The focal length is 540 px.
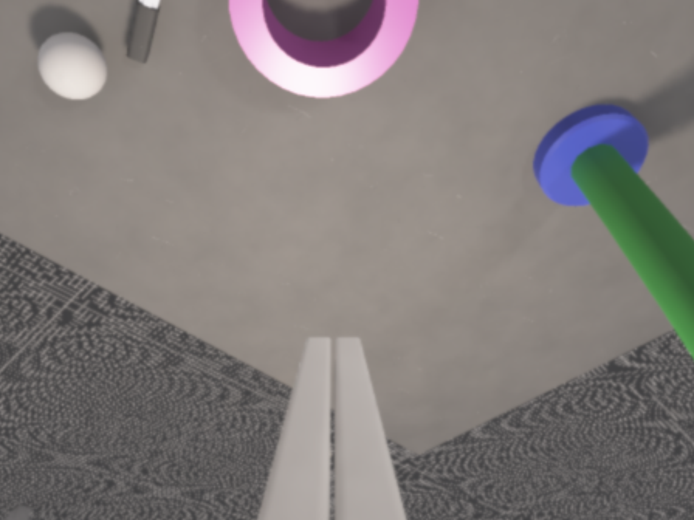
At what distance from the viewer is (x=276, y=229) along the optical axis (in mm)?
506

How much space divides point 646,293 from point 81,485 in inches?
82.97

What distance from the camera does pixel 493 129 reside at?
18.00 inches

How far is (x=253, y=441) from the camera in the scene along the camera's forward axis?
6.271ft

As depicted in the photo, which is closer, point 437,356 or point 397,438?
point 437,356

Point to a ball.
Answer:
(72, 65)

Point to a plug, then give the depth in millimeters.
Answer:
(144, 20), 362 millimeters

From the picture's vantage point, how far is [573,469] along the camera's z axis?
2271 mm

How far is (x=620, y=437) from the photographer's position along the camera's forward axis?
2.117 meters

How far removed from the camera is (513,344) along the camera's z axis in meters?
0.654

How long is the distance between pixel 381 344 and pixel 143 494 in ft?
6.202

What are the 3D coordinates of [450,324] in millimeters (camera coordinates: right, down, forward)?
(117, 74, 619)

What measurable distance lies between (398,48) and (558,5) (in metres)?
0.131

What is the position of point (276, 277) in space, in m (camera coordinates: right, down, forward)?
(-0.072, 0.019, 0.547)

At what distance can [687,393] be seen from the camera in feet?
6.379

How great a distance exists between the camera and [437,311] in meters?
0.603

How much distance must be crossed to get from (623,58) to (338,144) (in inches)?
9.01
